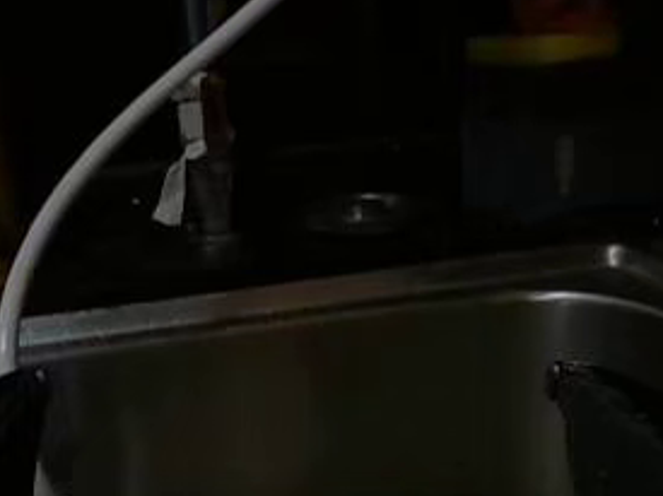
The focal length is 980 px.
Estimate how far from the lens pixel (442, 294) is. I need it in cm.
Approximately 64.0 centimeters.
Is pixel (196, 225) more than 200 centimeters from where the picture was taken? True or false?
False.
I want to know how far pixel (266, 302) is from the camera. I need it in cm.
Approximately 62.2 centimeters.
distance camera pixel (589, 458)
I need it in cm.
Approximately 10.7 centimeters.
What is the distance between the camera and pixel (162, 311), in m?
Approximately 0.611 meters.
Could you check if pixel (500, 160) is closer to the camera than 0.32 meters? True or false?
False.
